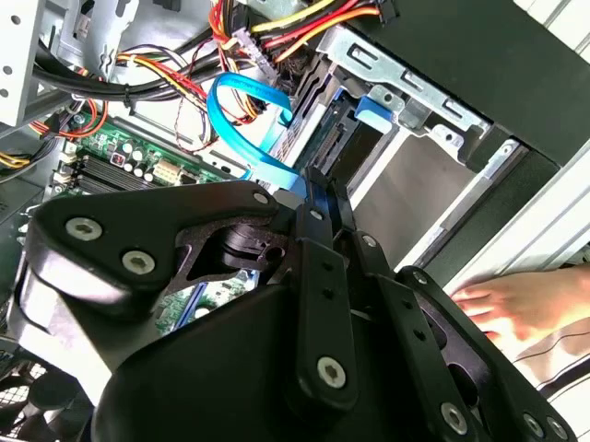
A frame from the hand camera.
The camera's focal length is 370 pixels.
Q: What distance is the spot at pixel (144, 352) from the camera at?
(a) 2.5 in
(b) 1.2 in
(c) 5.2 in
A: (a)
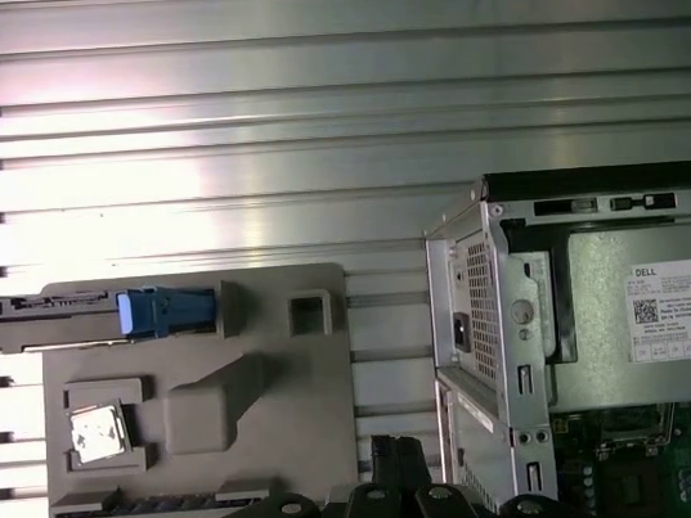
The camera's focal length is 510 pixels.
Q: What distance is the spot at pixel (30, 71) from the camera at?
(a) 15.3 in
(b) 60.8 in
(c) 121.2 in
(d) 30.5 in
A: (a)
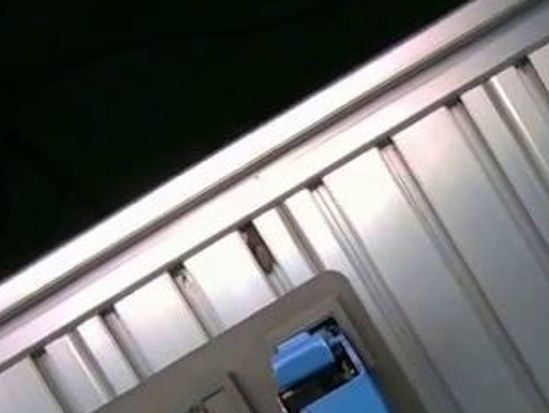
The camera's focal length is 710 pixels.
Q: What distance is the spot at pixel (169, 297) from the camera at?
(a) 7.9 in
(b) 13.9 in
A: (b)
